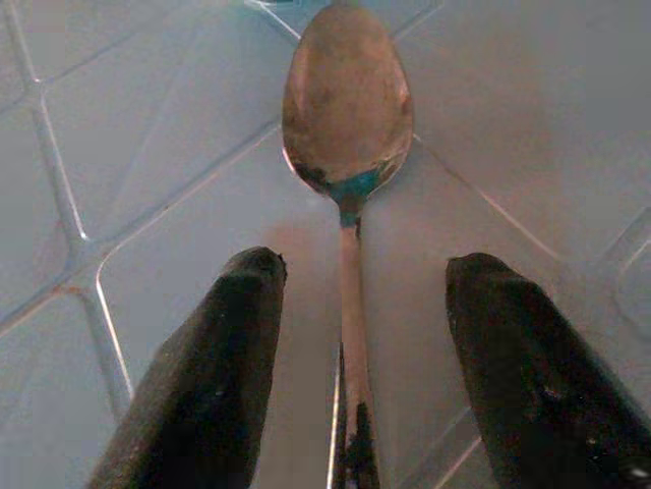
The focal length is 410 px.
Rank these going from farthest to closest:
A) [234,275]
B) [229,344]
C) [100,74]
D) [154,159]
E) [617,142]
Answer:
1. [100,74]
2. [154,159]
3. [617,142]
4. [234,275]
5. [229,344]

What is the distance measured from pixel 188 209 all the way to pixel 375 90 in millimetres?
66

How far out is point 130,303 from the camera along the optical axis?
110 mm

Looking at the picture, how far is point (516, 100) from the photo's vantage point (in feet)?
0.420

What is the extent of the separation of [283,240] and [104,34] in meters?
0.144

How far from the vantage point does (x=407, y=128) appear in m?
0.123

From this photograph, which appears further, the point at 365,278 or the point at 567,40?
the point at 567,40

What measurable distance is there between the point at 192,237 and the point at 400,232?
0.058 m

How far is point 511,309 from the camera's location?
76 mm

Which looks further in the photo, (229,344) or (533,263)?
(533,263)

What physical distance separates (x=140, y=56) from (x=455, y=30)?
0.125 metres

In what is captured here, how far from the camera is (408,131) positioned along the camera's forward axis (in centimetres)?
12.3

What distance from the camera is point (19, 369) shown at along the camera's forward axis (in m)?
0.105

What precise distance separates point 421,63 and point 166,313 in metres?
0.114

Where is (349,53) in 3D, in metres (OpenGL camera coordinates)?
(0.008, 0.055, -0.123)

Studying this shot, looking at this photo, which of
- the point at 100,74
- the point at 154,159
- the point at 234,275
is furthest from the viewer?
the point at 100,74

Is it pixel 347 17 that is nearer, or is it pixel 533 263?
pixel 533 263

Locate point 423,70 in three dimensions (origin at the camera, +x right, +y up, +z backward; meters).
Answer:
(0.034, 0.056, -0.139)

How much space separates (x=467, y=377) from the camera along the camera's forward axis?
0.084 m

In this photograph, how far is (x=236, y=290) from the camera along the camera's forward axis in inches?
3.10

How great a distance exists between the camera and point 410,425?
8.6cm

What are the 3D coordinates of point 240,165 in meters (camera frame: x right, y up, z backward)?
(-0.026, 0.022, -0.129)

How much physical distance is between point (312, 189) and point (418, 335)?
50 millimetres
